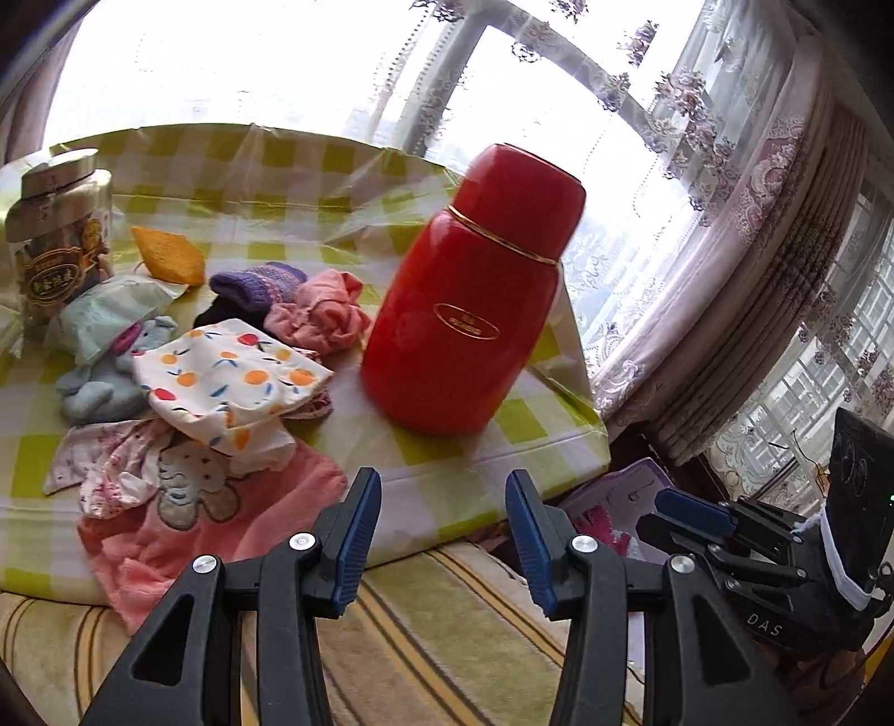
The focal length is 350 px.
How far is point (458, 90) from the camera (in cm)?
53.5
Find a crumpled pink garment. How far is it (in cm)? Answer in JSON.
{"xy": [319, 313], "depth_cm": 28.1}
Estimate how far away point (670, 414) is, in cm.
154.6
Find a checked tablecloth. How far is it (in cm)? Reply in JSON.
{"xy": [492, 447], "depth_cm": 31.3}
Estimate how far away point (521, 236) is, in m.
0.204
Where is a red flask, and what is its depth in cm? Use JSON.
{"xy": [475, 291], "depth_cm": 21.6}
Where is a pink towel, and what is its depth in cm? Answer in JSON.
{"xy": [224, 531], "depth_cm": 15.7}
